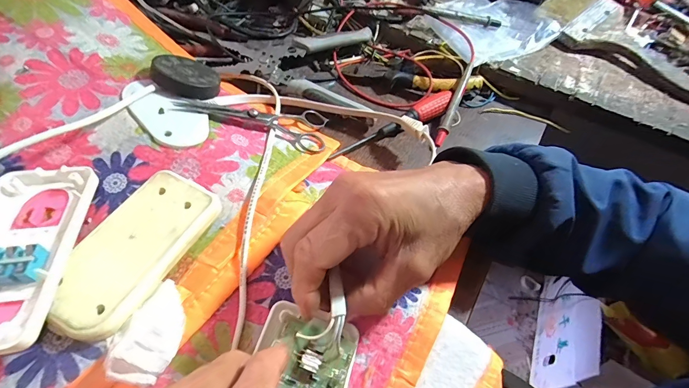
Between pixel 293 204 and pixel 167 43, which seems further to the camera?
pixel 167 43

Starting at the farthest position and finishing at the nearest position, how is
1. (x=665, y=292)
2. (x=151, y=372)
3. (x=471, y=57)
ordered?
(x=471, y=57)
(x=665, y=292)
(x=151, y=372)

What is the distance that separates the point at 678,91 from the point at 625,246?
0.26 meters

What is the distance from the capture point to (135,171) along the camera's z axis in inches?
10.35

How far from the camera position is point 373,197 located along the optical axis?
0.607ft

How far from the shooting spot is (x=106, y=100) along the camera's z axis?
28.3cm

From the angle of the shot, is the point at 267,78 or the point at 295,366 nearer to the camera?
the point at 295,366

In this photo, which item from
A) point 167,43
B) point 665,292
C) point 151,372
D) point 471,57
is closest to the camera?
point 151,372

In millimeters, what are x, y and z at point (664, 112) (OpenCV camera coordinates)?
(359, -91, 385)

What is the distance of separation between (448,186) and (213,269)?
16.9 centimetres

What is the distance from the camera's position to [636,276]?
0.28 m

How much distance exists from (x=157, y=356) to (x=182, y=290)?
0.148 feet

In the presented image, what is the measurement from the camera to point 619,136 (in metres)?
0.39

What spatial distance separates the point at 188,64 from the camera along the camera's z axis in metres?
0.32

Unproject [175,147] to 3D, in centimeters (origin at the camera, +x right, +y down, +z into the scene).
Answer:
(-13.5, -3.7, 27.5)

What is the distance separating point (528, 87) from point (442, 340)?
0.32 meters

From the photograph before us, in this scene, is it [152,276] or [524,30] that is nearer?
[152,276]

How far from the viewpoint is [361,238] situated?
0.610 ft

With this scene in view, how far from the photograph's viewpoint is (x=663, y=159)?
381mm

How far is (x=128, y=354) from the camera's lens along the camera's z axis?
0.591 ft

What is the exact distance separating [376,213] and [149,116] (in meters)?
0.22

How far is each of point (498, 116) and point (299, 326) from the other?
1.127ft

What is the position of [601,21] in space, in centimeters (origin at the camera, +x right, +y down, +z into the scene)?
(32.8, -22.1, 44.0)
